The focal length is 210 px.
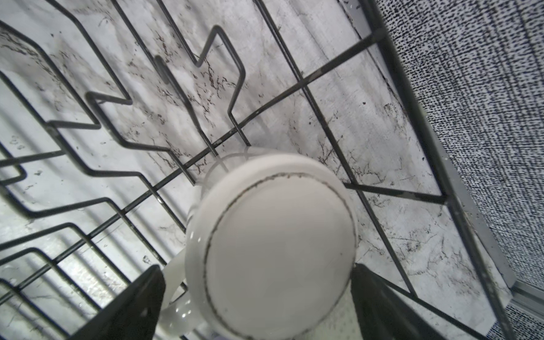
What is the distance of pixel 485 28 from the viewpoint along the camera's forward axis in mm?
188

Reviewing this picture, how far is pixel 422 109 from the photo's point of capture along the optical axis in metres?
0.275

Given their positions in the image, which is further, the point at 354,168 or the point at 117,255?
the point at 354,168

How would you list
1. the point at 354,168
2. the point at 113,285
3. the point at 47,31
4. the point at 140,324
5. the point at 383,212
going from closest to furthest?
the point at 140,324
the point at 47,31
the point at 113,285
the point at 354,168
the point at 383,212

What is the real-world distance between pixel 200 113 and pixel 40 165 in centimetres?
11.9

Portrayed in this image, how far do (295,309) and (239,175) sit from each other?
0.195 feet

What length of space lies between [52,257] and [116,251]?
0.043 metres

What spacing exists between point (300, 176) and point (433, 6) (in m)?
0.228

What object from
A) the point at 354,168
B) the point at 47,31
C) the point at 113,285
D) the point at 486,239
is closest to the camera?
the point at 47,31

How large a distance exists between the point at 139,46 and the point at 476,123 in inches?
13.77

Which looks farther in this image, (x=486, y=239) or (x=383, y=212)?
(x=486, y=239)

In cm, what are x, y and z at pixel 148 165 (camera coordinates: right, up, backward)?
(-10.1, 0.3, -16.1)

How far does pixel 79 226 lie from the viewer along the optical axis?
150 mm

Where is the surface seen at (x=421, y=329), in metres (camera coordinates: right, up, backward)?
(0.043, -0.043, -0.065)

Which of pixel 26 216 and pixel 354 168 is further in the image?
pixel 354 168

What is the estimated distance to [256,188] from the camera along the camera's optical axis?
0.264ft

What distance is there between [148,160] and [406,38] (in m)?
0.284

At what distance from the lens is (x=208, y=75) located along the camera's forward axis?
167mm

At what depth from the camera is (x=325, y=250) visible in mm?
94

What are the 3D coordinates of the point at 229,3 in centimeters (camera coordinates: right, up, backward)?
(-3.6, 13.2, -16.6)

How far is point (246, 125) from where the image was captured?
0.184 m

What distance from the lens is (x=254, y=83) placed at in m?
0.181

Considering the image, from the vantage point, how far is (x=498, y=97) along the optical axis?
21.9cm
